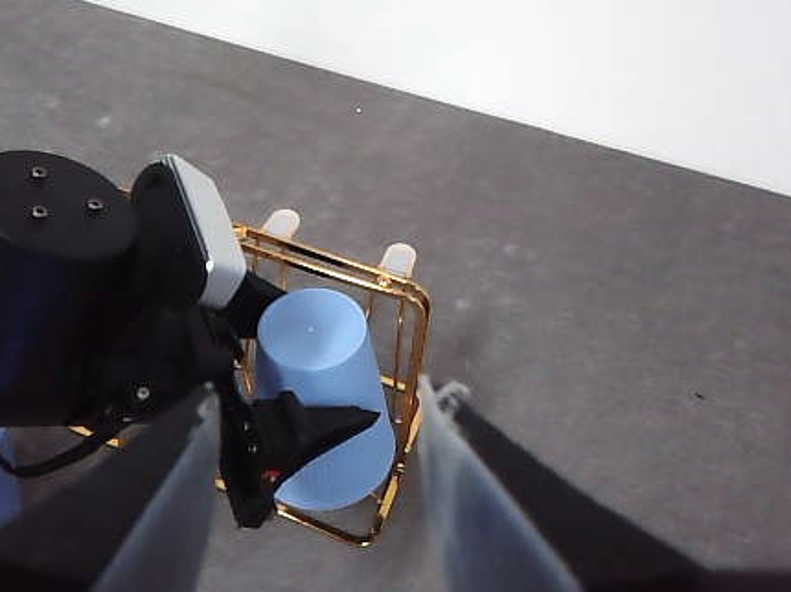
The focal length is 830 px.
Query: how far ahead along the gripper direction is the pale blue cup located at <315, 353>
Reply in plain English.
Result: It's 16.4 centimeters.
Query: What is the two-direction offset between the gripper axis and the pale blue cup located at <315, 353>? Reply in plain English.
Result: It's 0.6 centimeters to the left and 8.1 centimeters down.
